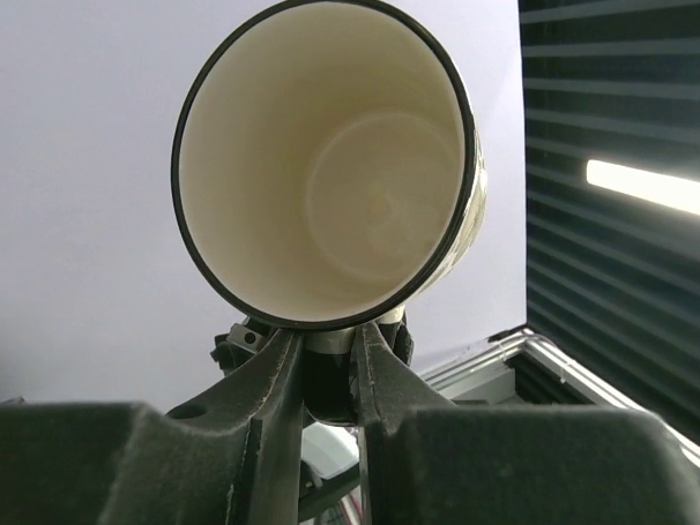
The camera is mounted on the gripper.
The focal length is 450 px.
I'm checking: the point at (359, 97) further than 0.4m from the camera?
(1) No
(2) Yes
(1) No
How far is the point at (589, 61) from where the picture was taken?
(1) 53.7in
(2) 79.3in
(2) 79.3in
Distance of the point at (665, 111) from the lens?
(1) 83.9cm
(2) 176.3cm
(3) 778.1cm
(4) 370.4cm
(2) 176.3cm
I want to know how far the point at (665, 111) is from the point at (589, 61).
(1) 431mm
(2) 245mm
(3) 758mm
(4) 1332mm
(1) 431mm
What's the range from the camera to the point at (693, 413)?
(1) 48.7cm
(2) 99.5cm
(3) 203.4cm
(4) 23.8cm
(3) 203.4cm
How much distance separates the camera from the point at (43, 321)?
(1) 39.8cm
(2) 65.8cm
(2) 65.8cm
